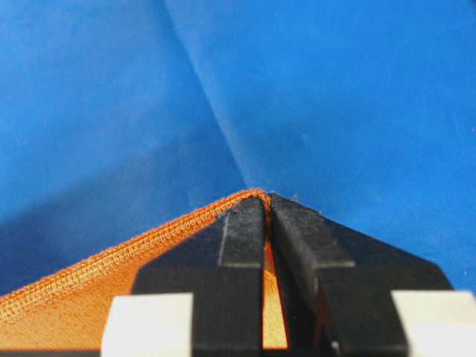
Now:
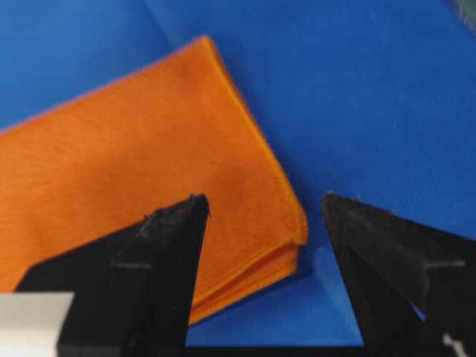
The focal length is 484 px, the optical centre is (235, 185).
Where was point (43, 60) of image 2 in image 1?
[47, 125]
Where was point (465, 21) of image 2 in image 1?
out of view
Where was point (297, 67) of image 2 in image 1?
[337, 170]
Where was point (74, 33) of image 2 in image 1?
[84, 92]
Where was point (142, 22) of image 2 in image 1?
[164, 89]
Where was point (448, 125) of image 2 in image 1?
out of view
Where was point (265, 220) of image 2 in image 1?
out of view
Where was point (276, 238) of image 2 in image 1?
out of view
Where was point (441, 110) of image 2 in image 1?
out of view
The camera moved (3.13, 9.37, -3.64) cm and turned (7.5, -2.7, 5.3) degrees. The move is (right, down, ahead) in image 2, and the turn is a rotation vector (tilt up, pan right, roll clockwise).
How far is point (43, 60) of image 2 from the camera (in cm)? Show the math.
Match in image 1: (47, 125)
Lens distortion: small
Corrected for the turn = (47, 125) rotated by (-7.5, 2.7, -5.3) degrees = (72, 205)
Disparity in y = 205 − 60 = 145 px
Pixels from centre = 205 − 185 = 20 px
Depth = (focal length × move down − pixels from centre × move ahead) / disparity = (484 × 9.37 − 20 × (-3.64)) / 145 = (4535.08 − (-72.8)) / 145 = 4607.88 / 145 = 31.8 cm
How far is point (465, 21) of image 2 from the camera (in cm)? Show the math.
Match in image 1: out of view, so can't triangulate
Depth by eye ≈ 30.4 cm
